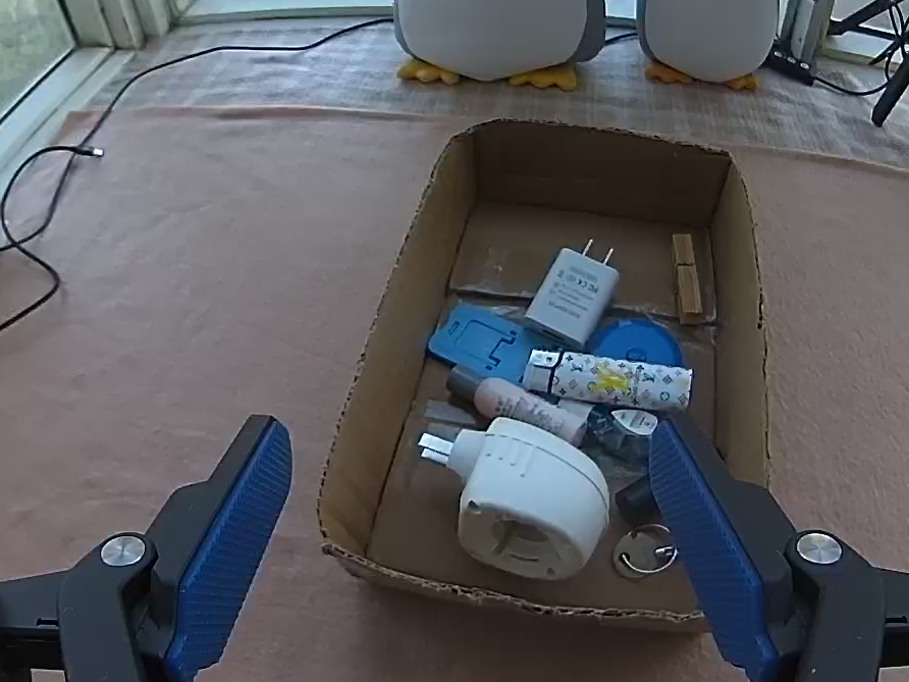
The span of the white charger from edge to edge is 36 mm.
Of the pair the cardboard box and the blue phone stand, the one farther out is the blue phone stand.
The nearer to the camera, of the white round plug and the blue round lid, is the white round plug.
From the lens, the wooden clip is about 341 mm away.
